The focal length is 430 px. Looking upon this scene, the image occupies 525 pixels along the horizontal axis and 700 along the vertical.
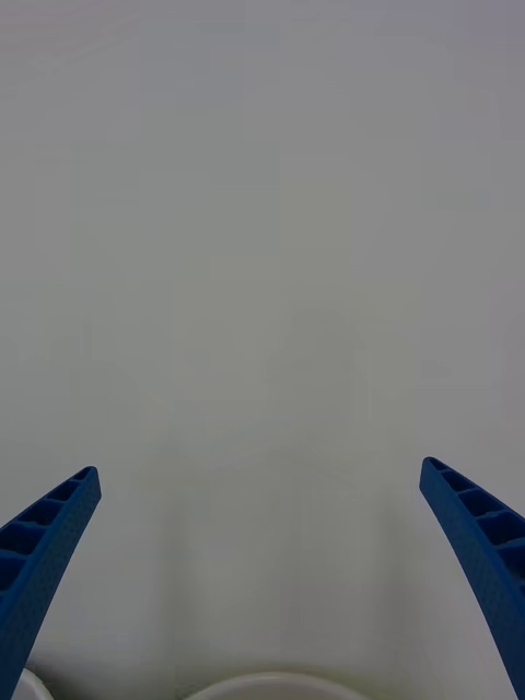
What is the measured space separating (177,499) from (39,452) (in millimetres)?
83

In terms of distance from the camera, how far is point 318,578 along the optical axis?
0.244 meters

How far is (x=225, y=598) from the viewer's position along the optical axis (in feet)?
0.839

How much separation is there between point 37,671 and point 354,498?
0.251 metres

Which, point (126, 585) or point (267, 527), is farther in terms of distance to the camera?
point (126, 585)

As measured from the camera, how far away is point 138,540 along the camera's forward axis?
248 millimetres

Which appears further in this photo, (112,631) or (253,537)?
(112,631)

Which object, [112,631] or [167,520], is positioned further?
[112,631]

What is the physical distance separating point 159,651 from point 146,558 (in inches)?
3.12

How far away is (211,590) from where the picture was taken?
25.4 centimetres

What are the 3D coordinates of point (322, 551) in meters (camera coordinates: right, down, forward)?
(0.036, 0.110, 0.238)

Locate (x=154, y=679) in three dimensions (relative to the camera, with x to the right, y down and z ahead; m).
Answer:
(-0.068, 0.215, 0.279)

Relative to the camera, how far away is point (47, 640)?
284mm

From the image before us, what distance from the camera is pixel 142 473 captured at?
0.239m

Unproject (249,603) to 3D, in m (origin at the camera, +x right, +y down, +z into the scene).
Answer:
(-0.005, 0.150, 0.255)

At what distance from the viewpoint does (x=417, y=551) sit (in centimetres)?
23.2

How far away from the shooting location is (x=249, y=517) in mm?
236

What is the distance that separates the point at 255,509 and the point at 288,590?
0.058 meters

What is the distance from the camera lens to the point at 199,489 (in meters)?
0.236

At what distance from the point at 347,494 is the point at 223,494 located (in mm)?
67
